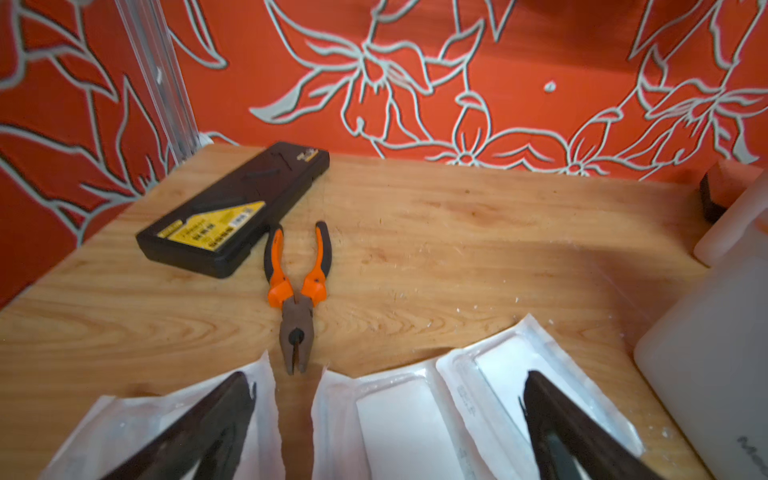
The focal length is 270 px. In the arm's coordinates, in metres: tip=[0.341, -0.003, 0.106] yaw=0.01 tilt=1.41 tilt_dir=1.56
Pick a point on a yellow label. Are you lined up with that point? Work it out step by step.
Yellow label: at (214, 226)
Where the gripper would land if lowered straight down: (374, 470)
Error right in the image ≈ -0.164 m
Error up in the image ≈ 0.168 m
Image right, in the arm's axes = (cos(yaw), sin(yaw)) = (cos(0.01), sin(0.01)) = (1.000, 0.010)
Image up, in the arm's axes = (-sin(yaw), cos(yaw)) = (-0.010, 1.000)
Move = error right × image right + error up × image up = -0.164 × (1.000, 0.010) + 0.168 × (-0.010, 1.000) = (-0.166, 0.166) m
Goal = tip + move = (0.341, -0.003) + (-0.166, 0.166) = (0.175, 0.163) m
Length of the move = √((-0.166)² + 0.166²) = 0.235 m
Lined up (within 0.02 m)? 0.235 ≥ 0.02, so no
